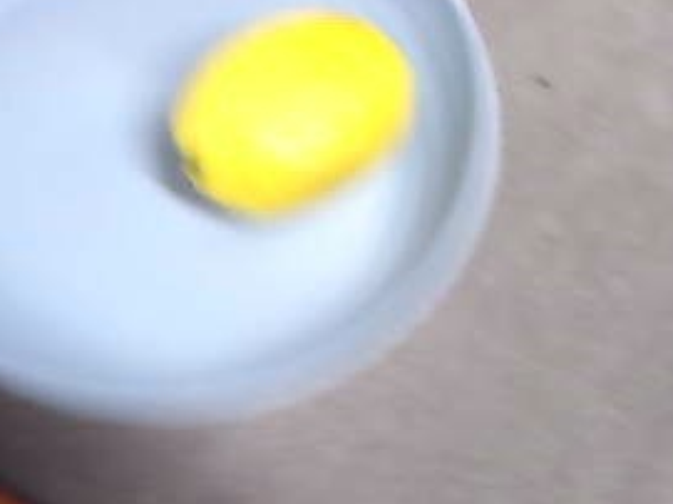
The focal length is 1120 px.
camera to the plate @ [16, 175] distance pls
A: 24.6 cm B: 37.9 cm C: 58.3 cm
B
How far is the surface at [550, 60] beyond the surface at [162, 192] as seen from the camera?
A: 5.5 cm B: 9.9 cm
B
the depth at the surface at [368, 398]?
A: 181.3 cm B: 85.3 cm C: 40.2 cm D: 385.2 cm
C
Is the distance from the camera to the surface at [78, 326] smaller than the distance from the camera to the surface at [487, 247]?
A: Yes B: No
A
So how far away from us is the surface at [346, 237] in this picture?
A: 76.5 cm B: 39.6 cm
B
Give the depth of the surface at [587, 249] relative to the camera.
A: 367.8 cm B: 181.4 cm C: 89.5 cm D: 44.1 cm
D
